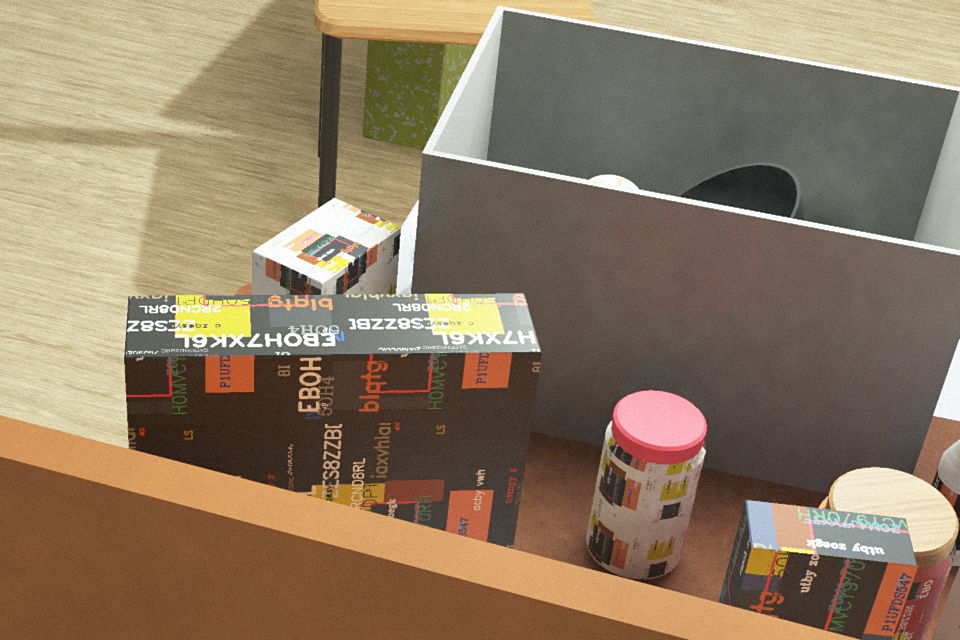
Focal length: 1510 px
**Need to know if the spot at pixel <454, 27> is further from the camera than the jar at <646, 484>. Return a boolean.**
true

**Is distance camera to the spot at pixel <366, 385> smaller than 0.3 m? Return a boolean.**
false

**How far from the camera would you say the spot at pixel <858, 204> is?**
about 1.266 m

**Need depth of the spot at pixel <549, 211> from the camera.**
about 1.035 m

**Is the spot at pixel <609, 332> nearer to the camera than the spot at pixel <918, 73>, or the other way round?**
the spot at pixel <609, 332>

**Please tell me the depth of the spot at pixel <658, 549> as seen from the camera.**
about 1.006 m

